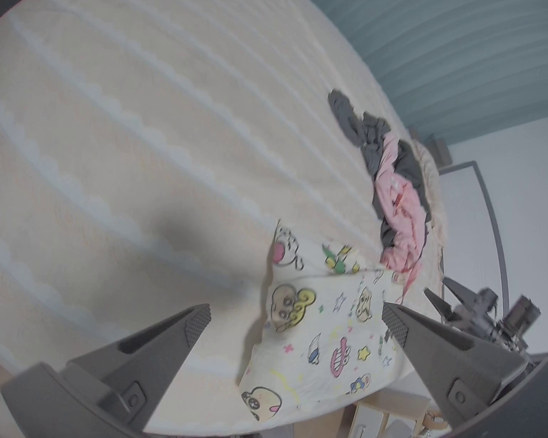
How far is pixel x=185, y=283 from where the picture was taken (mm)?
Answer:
Around 144 millimetres
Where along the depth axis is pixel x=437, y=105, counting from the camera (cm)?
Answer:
Around 100 centimetres
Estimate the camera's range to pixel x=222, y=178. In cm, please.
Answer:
Around 18 centimetres
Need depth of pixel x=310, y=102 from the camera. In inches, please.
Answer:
Around 12 inches
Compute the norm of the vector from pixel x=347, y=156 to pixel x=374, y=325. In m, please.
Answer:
Around 0.32 metres
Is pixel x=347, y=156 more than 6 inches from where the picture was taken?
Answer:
Yep
